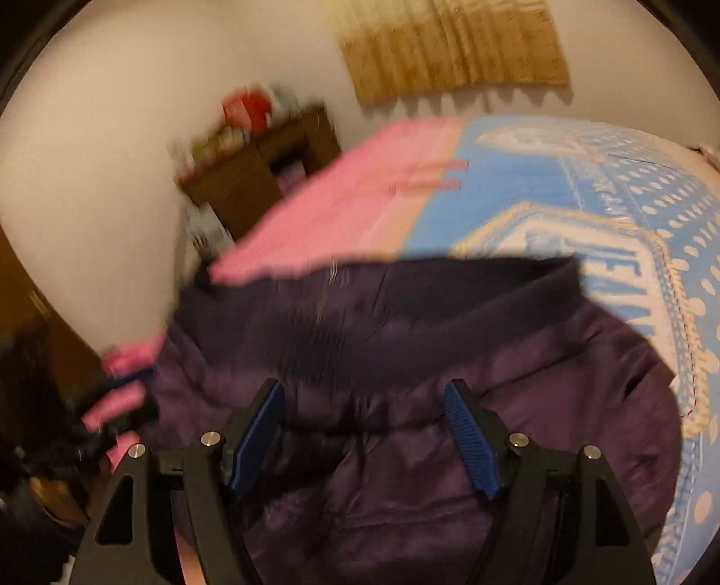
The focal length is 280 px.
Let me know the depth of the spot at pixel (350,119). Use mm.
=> Roughly 1730 mm from the viewpoint.
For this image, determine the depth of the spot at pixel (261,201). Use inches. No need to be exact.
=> About 57 in from the camera.
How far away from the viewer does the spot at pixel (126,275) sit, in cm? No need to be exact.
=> The camera is 120 cm from the spot at pixel (126,275).
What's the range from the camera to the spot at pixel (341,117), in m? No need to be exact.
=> About 1.74 m from the camera.
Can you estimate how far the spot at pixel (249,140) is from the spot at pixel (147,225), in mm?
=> Straight line: 793 mm.
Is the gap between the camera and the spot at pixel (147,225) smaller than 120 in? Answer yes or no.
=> yes
